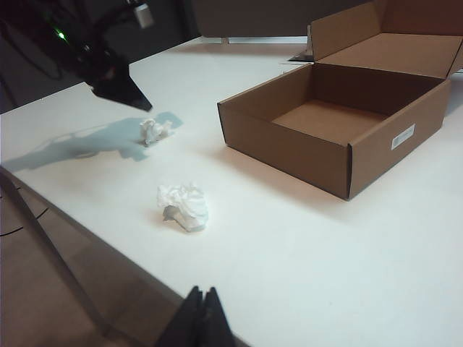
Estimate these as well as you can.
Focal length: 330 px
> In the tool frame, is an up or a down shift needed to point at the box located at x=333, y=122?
Down.
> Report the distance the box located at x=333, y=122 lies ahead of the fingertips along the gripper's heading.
Around 371 mm.
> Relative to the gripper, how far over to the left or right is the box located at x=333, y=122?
139 mm to the right.
